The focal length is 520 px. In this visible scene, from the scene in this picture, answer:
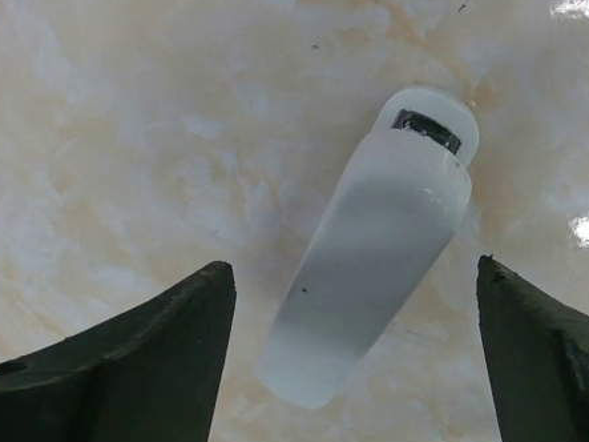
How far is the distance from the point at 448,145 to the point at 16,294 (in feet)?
0.686

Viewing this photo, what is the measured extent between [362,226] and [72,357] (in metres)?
0.062

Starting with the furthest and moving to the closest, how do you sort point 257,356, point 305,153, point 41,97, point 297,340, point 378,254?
point 257,356 → point 41,97 → point 305,153 → point 297,340 → point 378,254

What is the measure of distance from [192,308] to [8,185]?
0.145 m

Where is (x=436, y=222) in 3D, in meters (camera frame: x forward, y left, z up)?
(0.108, -0.030, 0.000)

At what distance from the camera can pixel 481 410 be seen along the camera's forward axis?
0.638 feet

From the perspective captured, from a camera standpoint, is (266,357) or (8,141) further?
(8,141)

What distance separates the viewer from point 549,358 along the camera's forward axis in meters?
0.087

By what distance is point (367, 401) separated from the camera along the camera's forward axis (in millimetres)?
211

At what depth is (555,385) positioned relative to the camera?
8.5 cm

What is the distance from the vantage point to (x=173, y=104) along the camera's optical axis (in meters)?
0.179

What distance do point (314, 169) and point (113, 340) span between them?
0.095 meters

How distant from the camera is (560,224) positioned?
15.2 cm

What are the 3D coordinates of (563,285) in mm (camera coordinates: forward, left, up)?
(161, -87, -21)

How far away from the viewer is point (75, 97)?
0.628 feet

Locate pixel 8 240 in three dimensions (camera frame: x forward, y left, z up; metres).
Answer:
(0.237, 0.123, -0.008)

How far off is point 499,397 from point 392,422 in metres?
0.100

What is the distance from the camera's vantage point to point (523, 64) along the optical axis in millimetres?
136

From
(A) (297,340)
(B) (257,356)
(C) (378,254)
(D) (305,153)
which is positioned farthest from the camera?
(B) (257,356)

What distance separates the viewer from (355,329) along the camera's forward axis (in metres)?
0.136

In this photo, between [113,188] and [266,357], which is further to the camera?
[113,188]

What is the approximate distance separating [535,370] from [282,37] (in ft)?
0.376
